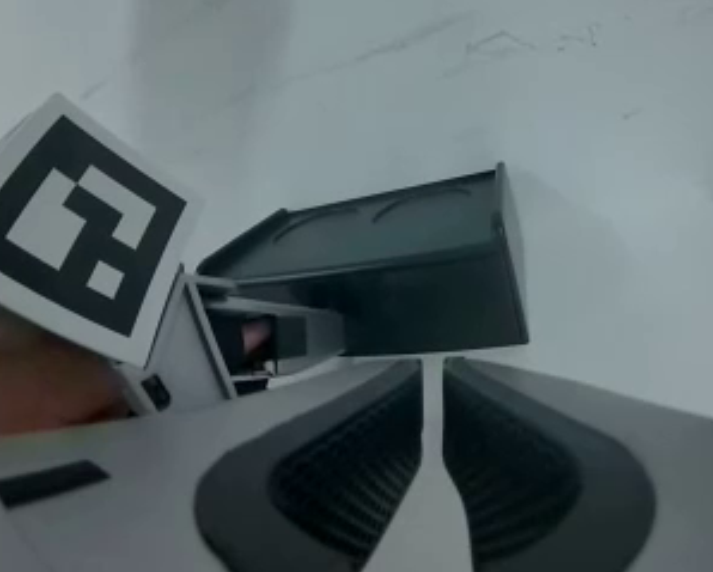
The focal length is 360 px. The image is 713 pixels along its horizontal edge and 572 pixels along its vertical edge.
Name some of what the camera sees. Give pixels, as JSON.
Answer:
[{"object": "box", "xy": [388, 262]}]

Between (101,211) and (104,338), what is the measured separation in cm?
3.6

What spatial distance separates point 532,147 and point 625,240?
12.4 cm

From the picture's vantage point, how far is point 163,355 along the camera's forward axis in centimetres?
11.1

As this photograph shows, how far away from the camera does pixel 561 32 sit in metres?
0.200

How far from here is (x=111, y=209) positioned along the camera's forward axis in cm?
10.2

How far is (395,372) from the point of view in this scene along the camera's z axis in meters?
0.104

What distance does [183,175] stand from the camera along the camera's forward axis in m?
0.405

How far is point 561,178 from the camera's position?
0.261 metres

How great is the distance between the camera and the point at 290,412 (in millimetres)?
85

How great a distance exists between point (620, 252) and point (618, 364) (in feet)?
0.448

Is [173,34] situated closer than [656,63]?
No

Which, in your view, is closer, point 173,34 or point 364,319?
point 364,319

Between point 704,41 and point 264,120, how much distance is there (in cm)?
40.4

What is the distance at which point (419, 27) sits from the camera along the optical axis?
237 millimetres

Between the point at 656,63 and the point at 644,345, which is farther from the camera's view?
the point at 644,345

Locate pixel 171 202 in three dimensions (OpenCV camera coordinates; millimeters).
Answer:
(-63, -25, 117)

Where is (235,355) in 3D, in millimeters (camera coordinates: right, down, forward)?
(-48, 28, 150)
